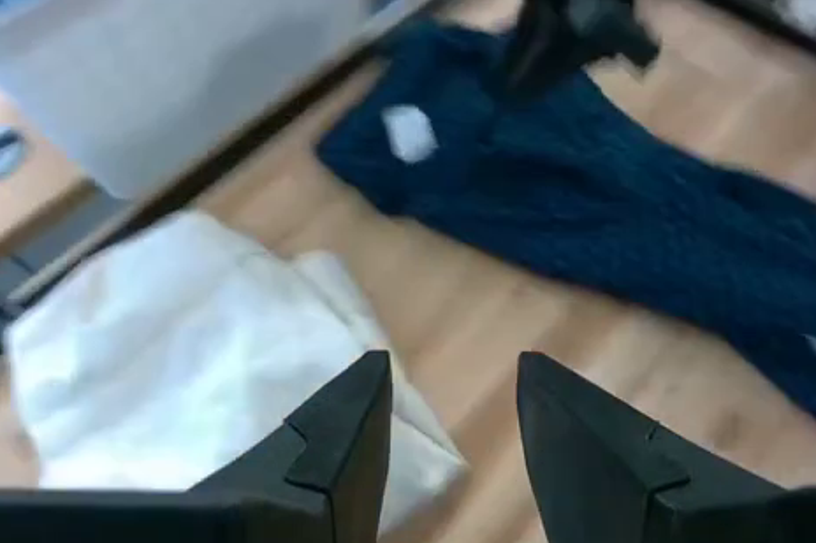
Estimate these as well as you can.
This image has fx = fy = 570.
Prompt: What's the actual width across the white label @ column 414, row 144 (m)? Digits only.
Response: 0.042

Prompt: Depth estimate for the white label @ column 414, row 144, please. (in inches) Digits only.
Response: 21.0

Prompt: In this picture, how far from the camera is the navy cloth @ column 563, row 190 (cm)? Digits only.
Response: 50.8

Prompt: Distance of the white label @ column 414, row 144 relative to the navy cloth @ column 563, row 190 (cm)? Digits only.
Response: 14.3

